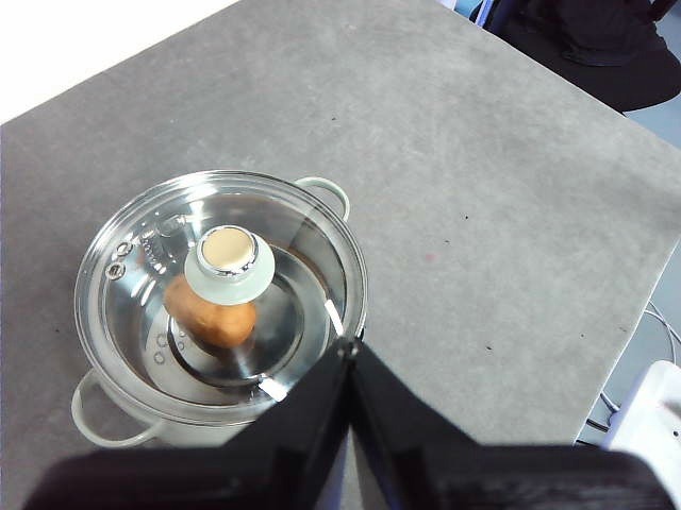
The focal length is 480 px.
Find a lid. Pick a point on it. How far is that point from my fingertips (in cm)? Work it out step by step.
Where the fingertips would meet: at (348, 353), depth ≈ 13.3 cm
Lid: at (220, 282), depth ≈ 37.2 cm
Forward = object depth - fingertip depth = 37.2 - 13.3 = 23.9 cm
Right of the fingertips ≈ -9.8 cm
Down from the fingertips ≈ -0.6 cm
Total distance = √(forward² + right² + down²) = √(23.9² + (-9.8)² + (-0.6)²) = 25.8 cm
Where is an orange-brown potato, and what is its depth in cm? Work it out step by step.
Pixel: (223, 326)
Edges: (164, 297), (251, 331)
Span in pixels = √((251 - 164)² + (331 - 297)²) = 93 px
True span ≈ 8.9 cm
Distance from the camera = focal length × true span / span in pixels = 480 × 8.9 / 93 = 45.9 cm
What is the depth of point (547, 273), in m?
0.632
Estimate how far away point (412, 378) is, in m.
0.539
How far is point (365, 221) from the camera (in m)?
0.637
